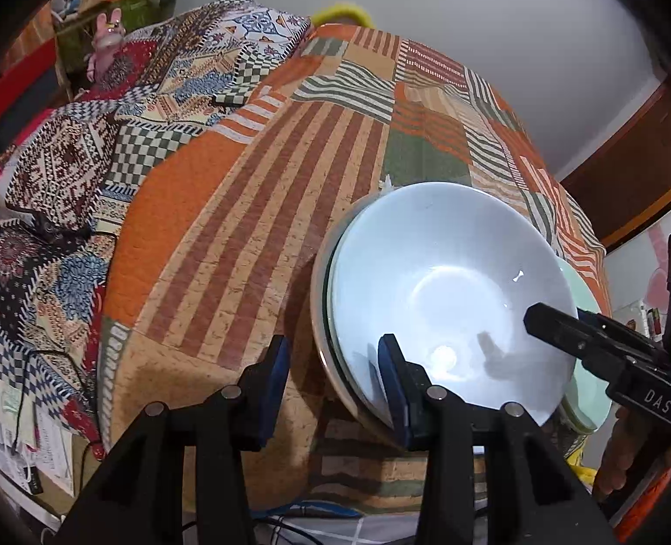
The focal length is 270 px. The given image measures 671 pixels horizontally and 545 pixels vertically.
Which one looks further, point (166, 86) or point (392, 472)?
point (166, 86)

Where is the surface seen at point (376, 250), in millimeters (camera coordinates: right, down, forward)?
(22, -12, 139)

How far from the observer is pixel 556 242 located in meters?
0.25

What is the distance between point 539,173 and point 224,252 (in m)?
0.48

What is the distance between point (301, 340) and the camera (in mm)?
143

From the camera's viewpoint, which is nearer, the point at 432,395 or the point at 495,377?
the point at 432,395

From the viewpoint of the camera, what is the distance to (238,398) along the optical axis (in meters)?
0.07

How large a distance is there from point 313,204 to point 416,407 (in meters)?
0.16

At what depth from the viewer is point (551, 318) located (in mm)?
106

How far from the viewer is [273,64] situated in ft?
1.23

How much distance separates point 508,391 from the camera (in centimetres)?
12.2

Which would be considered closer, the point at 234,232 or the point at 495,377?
the point at 495,377

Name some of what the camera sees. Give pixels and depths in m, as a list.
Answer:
- white bowl (448, 293): 0.158 m

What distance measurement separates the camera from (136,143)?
0.28m

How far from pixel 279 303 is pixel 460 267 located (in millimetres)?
118

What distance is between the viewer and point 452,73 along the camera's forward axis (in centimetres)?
52.1

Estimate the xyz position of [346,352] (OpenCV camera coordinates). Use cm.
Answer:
(0.4, 3.2, 10.4)

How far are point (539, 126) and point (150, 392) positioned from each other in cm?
226.9
